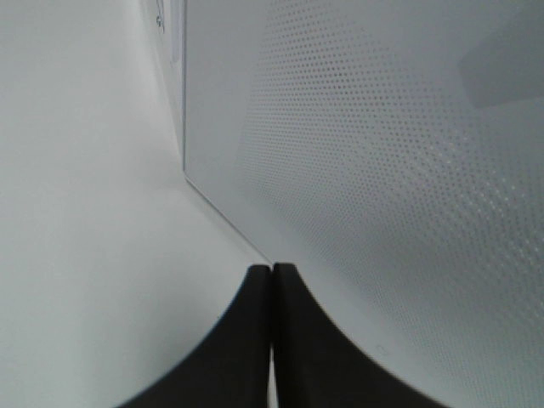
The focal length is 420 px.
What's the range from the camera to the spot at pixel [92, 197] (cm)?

30.1 cm.

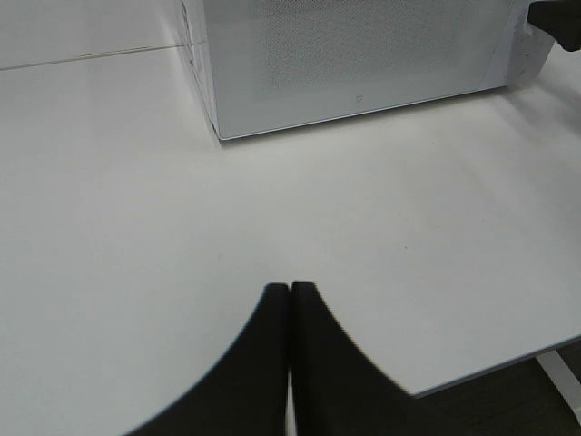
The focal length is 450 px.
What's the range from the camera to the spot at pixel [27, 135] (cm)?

52.8 cm.

